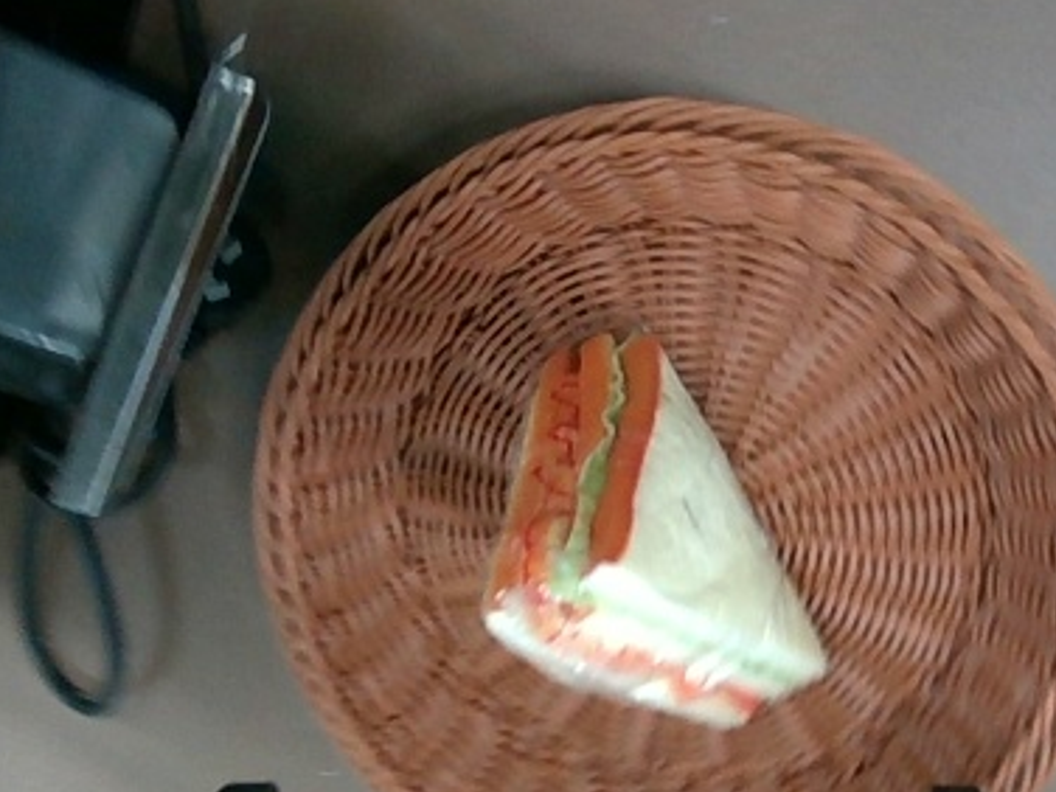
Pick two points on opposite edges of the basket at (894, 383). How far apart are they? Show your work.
Real size ≈ 29.0 cm
Edges: (353, 757), (1032, 274)
Apparent size = √((1032 − 353)² + (757 − 274)²) = 833 px
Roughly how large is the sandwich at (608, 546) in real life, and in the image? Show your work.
Real size ≈ 12.3 cm
Edges: (533, 402), (699, 721)
Apparent size = √((699 − 533)² + (721 − 402)²) = 360 px
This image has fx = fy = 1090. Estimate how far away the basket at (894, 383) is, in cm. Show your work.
Depth = focal length × real size / apparent size = 1090 × 29.0 / 833 = 37.9 cm
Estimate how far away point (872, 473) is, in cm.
38.5
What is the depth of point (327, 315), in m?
0.356
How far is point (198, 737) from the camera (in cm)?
47.2
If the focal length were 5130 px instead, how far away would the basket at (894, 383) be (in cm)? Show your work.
Depth = focal length × real size / apparent size = 5130 × 29.0 / 833 = 178.6 cm
